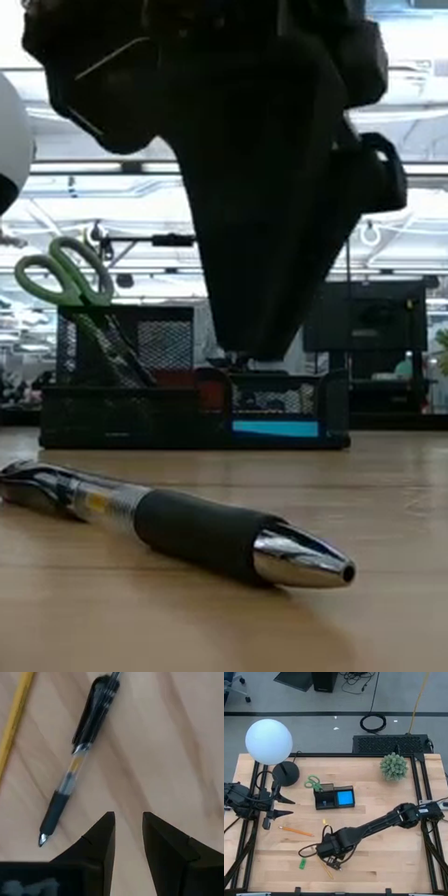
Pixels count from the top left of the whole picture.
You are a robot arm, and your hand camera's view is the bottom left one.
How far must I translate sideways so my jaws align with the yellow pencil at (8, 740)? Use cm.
8 cm left.
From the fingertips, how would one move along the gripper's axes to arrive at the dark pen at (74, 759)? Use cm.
3 cm left, 2 cm up, 4 cm forward.
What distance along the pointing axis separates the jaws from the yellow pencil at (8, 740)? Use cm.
About 5 cm.
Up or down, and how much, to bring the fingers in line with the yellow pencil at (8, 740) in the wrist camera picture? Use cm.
3 cm up.
